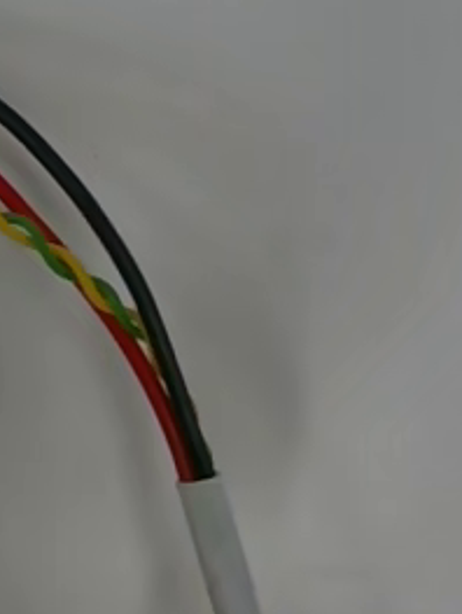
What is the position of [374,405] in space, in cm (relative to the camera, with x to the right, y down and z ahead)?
(1.8, 1.2, 11.8)

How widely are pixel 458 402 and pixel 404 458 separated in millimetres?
10

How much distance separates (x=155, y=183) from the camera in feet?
0.340

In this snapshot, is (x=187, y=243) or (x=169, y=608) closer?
(x=187, y=243)

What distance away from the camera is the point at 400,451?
4.78 inches

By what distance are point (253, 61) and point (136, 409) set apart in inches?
1.75

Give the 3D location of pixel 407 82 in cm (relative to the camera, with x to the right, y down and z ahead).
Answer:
(1.9, -2.4, 10.2)

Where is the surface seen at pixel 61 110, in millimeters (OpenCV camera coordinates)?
(-18, -21, 99)

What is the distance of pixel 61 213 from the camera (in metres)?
0.104

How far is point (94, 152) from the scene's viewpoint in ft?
0.333

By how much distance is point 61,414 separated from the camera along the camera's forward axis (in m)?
0.114

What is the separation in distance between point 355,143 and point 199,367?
3.2 centimetres

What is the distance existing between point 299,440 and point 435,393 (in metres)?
0.018

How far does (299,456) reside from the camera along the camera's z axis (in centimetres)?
12.0

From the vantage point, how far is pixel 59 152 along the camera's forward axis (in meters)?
0.101

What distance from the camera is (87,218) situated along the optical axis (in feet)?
0.326

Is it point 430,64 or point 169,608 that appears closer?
point 430,64

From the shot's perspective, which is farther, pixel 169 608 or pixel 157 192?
pixel 169 608

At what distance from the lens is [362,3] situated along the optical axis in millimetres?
98

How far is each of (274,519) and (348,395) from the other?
0.020 meters

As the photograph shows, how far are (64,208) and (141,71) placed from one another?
0.018 meters
